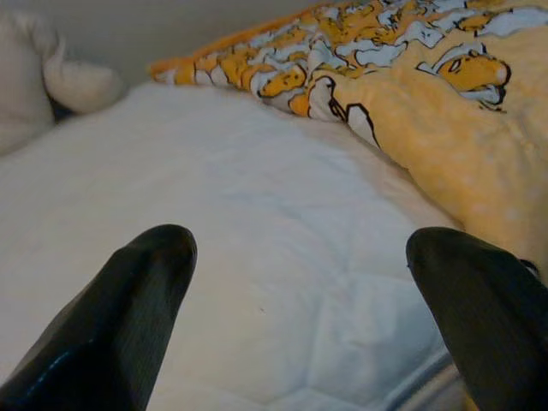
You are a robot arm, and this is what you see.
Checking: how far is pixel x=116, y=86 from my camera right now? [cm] around 106 centimetres
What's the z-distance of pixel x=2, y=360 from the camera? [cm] around 36 centimetres
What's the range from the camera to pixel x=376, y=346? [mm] around 296 millimetres
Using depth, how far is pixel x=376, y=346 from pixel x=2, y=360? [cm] around 37 centimetres
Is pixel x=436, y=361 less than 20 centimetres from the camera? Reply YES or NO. NO
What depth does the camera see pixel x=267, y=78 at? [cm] around 73 centimetres
